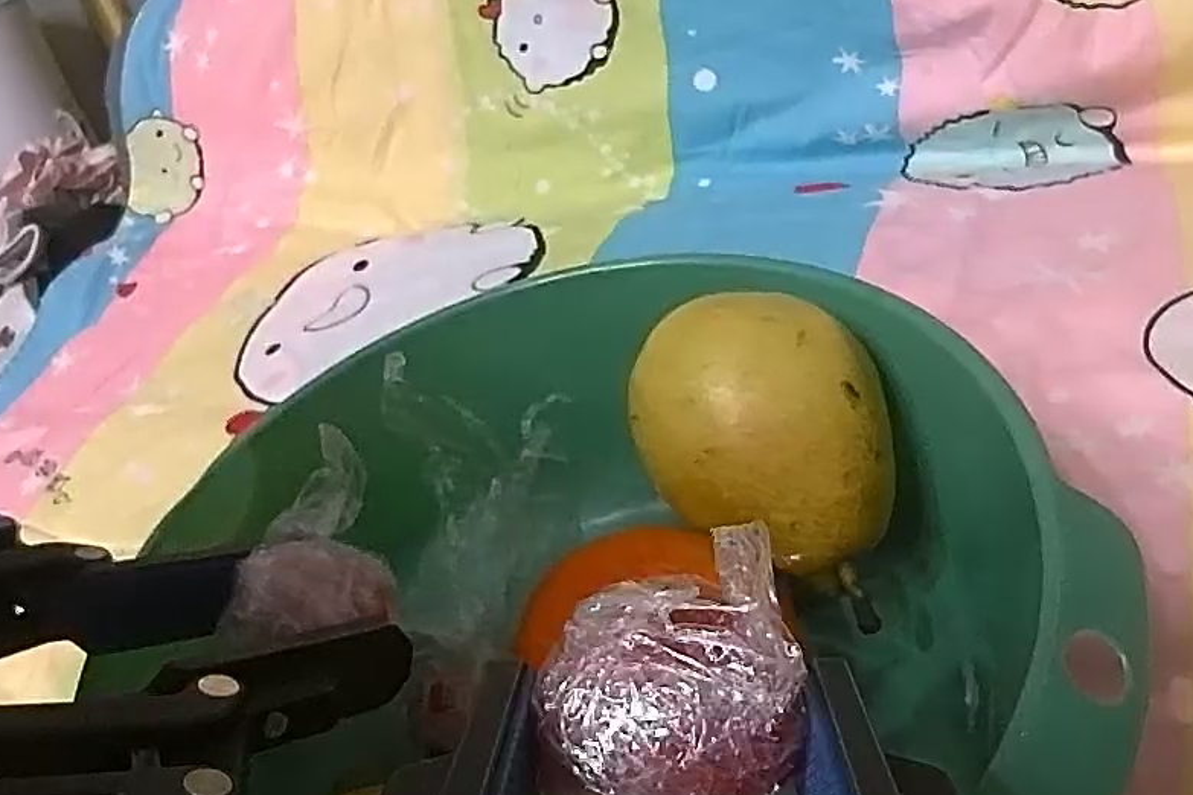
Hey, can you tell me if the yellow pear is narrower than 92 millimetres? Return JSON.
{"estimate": true}
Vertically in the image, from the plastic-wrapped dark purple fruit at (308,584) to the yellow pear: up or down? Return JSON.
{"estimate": "up"}
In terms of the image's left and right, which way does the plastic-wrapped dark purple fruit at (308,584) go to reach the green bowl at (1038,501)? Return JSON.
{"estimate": "right"}
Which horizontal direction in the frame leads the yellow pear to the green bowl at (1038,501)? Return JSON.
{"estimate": "right"}
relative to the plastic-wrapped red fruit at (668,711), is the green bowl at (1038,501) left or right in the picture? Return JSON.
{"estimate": "right"}
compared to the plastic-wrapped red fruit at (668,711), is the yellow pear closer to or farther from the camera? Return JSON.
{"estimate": "farther"}
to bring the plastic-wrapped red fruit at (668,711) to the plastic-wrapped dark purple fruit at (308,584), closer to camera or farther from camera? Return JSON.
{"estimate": "farther"}
